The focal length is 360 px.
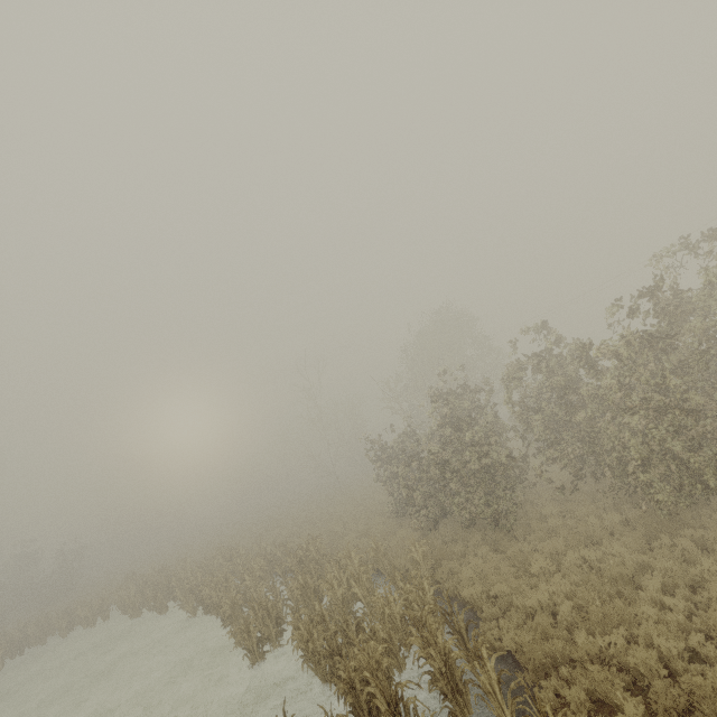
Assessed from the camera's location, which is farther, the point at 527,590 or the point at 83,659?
the point at 83,659

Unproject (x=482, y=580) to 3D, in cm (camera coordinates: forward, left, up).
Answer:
(1069, -369, -663)

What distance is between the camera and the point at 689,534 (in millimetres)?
9250

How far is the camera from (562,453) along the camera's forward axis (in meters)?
13.7

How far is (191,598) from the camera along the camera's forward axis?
765 inches

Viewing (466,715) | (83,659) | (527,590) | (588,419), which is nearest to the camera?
(466,715)

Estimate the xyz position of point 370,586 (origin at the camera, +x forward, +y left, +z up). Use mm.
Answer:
(12672, -416, -8059)

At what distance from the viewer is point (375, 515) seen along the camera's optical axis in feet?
74.8

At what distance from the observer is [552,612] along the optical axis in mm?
8945

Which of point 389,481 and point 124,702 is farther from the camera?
point 389,481

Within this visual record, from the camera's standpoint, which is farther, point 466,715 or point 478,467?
point 478,467

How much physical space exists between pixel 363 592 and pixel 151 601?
1661 cm

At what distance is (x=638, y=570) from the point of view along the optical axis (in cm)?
905

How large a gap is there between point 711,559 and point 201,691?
15.8 meters

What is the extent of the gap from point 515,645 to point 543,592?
164cm

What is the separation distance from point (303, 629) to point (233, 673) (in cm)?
487

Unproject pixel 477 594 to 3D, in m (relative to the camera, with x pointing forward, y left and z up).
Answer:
(10.08, -3.35, -6.63)

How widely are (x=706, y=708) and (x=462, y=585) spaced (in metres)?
6.12

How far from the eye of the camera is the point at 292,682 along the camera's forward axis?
425 inches

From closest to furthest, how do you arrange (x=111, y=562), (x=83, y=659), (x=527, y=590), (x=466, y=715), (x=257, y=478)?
1. (x=466, y=715)
2. (x=527, y=590)
3. (x=83, y=659)
4. (x=111, y=562)
5. (x=257, y=478)

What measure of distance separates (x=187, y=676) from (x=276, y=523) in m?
18.1

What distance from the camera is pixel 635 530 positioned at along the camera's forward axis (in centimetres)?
1071
